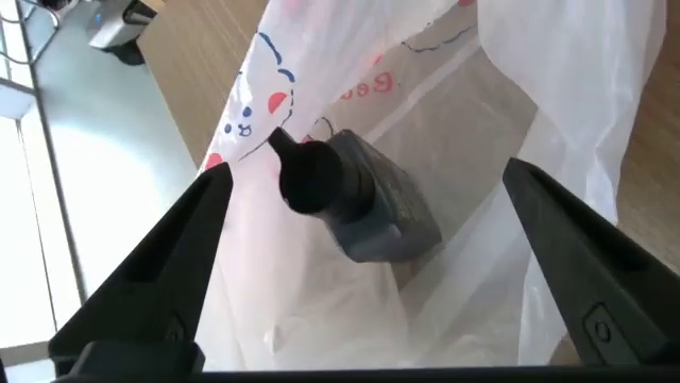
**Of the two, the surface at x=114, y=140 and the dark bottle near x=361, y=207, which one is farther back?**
The surface at x=114, y=140.

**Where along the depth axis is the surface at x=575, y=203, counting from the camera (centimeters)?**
Around 9.4 centimeters.

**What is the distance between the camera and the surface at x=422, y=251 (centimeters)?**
Estimated at 22.7 centimeters.

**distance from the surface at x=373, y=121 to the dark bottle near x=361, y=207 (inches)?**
approx 5.2 inches

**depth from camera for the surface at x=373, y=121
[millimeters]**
Somewhere near 274 millimeters.

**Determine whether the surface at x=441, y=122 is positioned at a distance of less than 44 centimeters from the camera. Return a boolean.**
true

